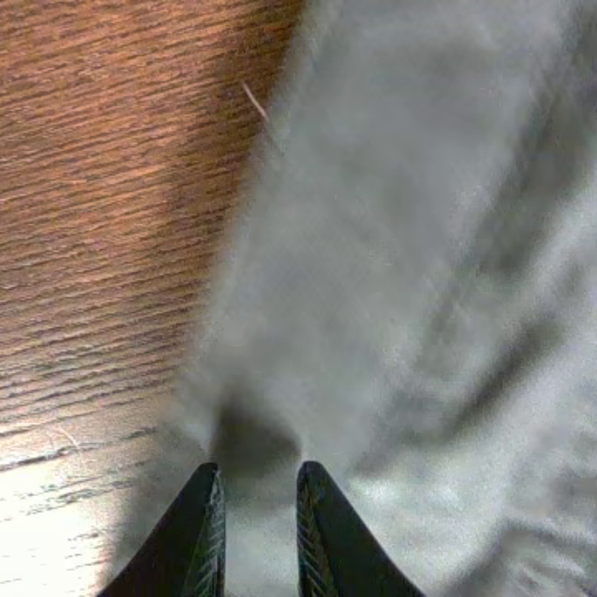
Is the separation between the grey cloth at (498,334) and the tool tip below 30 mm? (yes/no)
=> no
